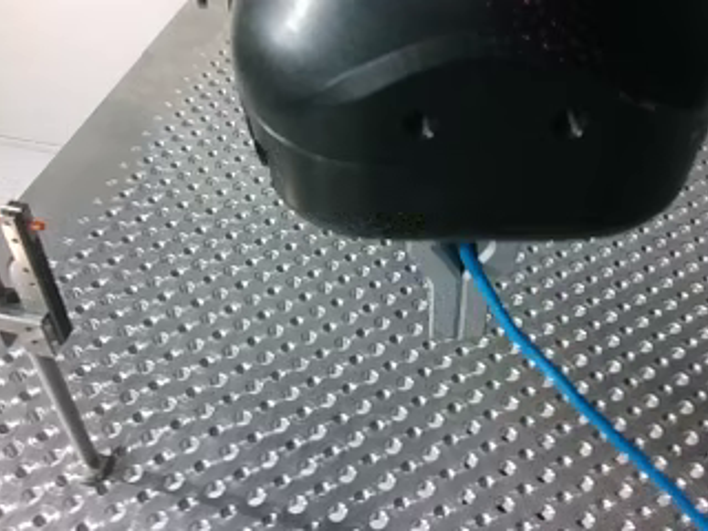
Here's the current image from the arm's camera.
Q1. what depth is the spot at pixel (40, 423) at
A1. 0.351 meters

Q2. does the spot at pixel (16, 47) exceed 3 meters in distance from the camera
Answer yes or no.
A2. no

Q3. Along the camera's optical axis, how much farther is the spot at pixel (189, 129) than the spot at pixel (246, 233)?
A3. 0.078 meters

